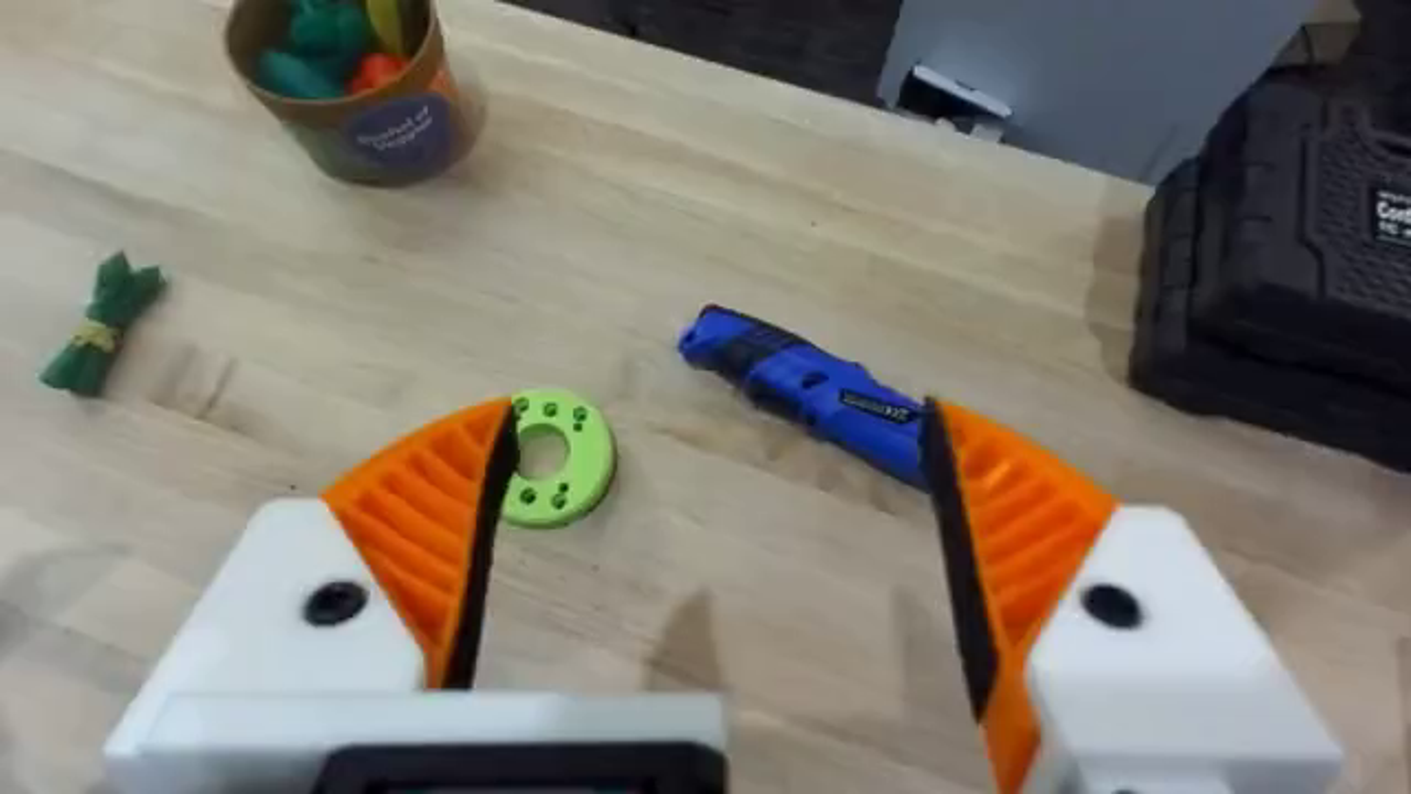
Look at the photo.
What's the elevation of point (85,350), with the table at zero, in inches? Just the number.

0.9

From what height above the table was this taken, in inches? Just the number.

19.8

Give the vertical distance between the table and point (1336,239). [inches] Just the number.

4.9

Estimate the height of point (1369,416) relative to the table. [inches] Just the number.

2.0

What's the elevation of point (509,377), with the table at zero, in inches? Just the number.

0.0

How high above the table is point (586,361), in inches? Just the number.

0.0

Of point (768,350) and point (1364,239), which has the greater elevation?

point (1364,239)

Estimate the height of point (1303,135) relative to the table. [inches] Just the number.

4.9

